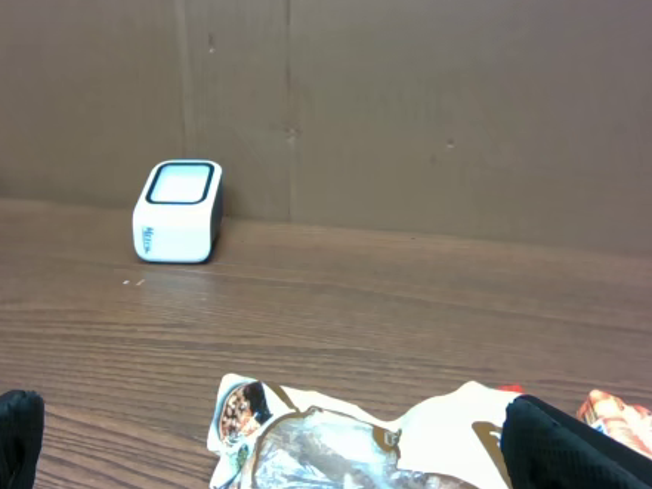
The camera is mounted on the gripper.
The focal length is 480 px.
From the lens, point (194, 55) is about 0.59m away.
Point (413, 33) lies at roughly 0.53m from the camera.
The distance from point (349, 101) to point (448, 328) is 0.29m.
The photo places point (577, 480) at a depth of 0.08m.
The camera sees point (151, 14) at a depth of 0.58m.
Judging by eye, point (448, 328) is 0.44m from the camera.
